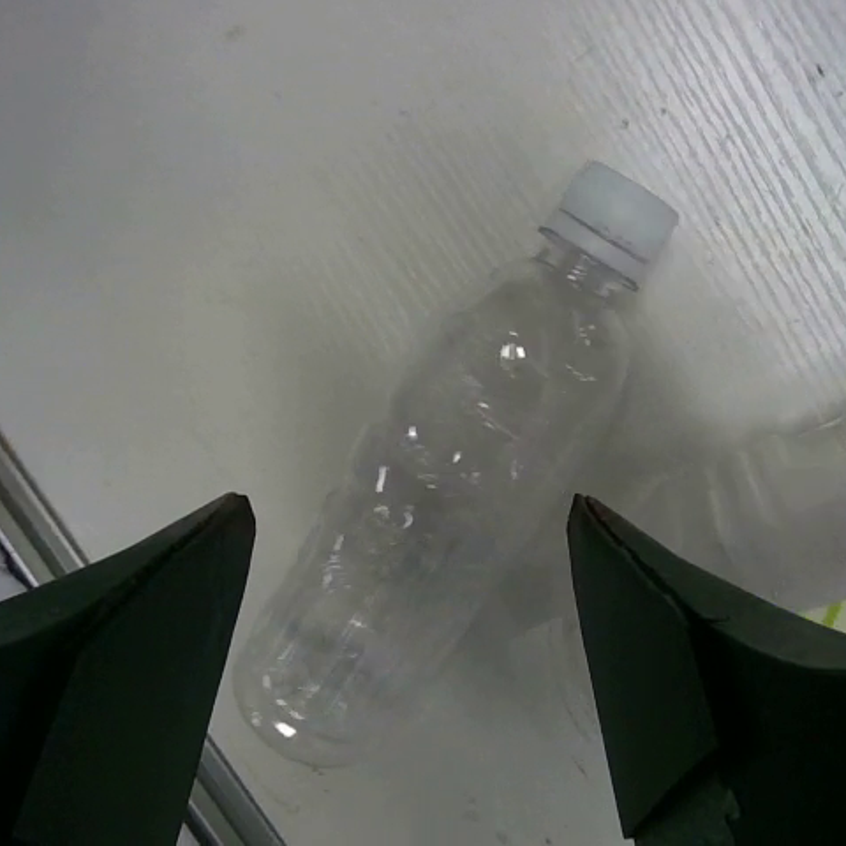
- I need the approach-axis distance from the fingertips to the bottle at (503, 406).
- Roughly 3.1 in.
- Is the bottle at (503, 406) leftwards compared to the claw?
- No.
